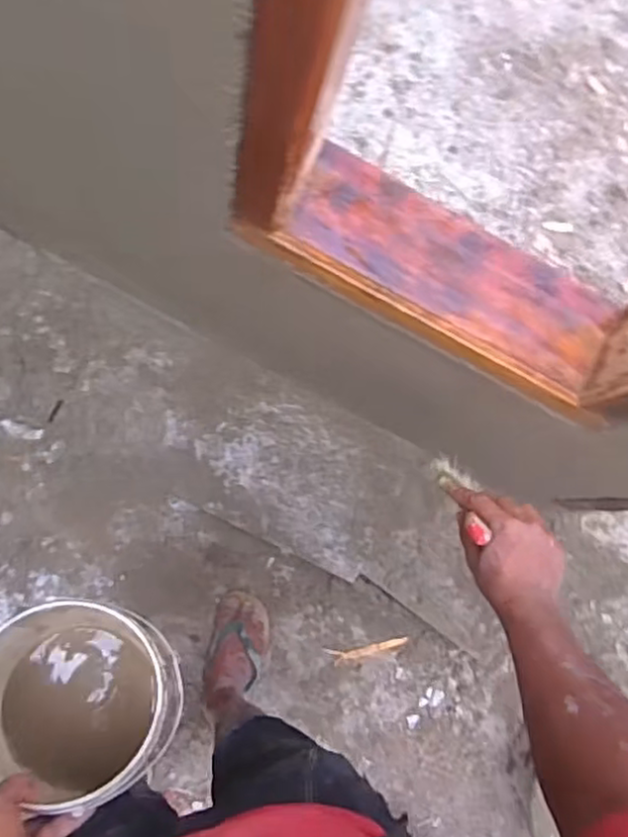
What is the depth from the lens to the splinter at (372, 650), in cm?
140.7
